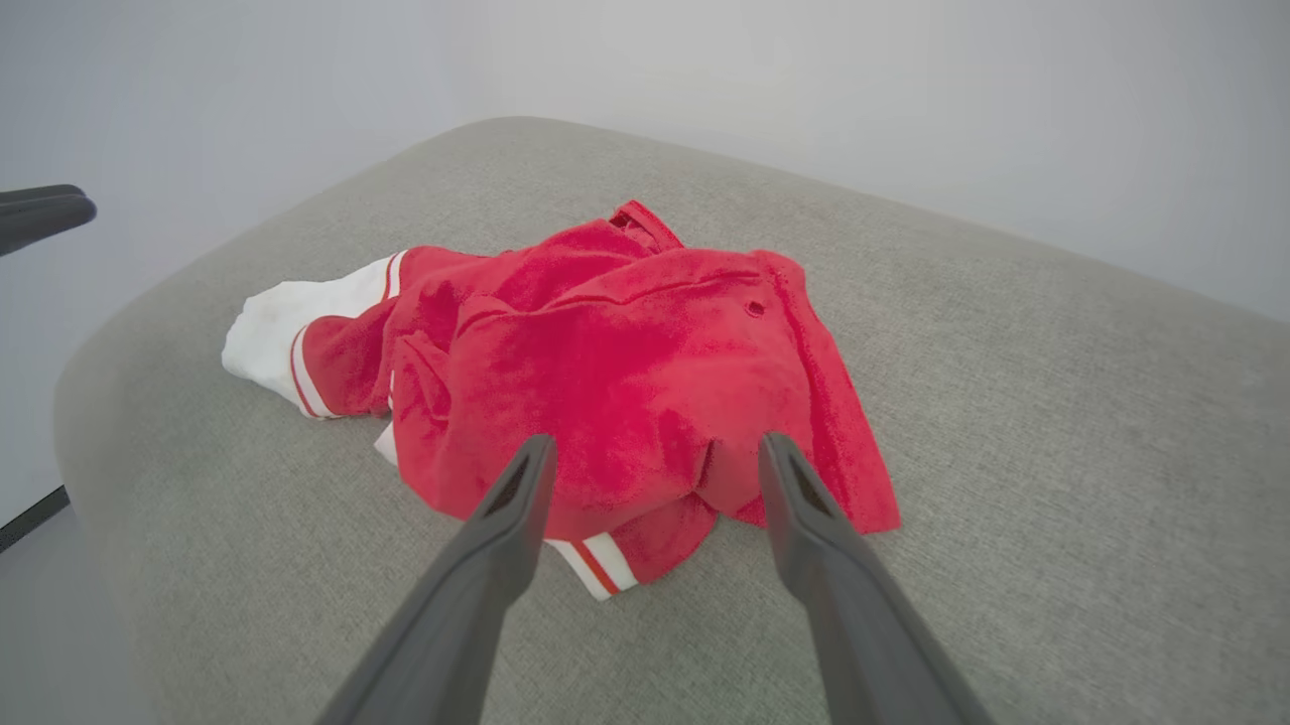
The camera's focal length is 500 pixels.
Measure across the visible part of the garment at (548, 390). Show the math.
Real span: about 14.0 cm
Edges: (515, 252), (599, 597)
Span in the image = sqrt((599 - 515)^2 + (597 - 252)^2) = 355 px
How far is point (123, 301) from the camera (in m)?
0.693
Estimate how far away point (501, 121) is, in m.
0.560
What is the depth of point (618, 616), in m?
0.180
